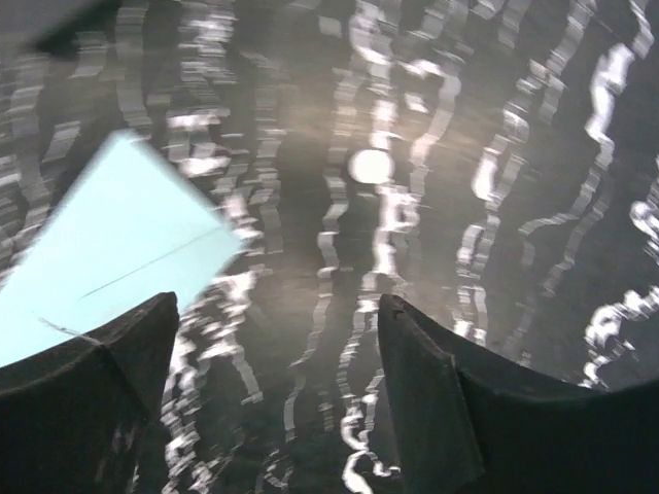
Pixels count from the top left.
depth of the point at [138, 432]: 10.7 cm.
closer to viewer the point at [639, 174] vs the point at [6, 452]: The point at [6, 452].
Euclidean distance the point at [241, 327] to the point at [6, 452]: 25.3 cm.
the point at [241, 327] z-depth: 30.8 cm.
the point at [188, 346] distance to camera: 31.1 cm.
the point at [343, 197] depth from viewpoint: 28.9 cm.
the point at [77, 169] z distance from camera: 28.7 cm.
